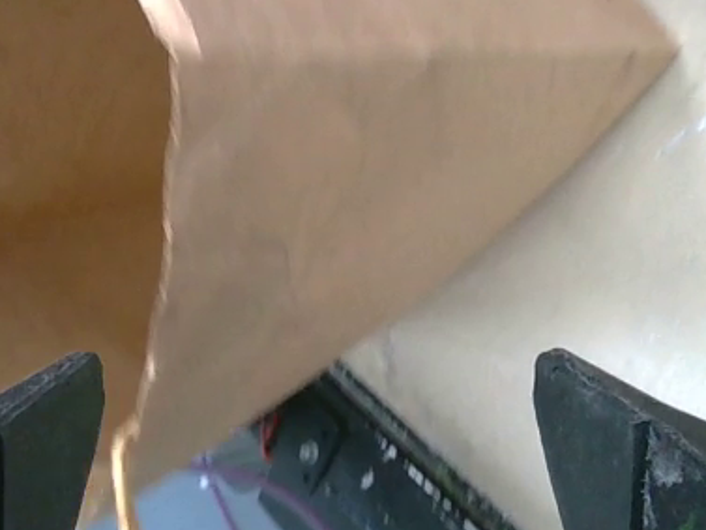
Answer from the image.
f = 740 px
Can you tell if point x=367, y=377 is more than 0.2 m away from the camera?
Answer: Yes.
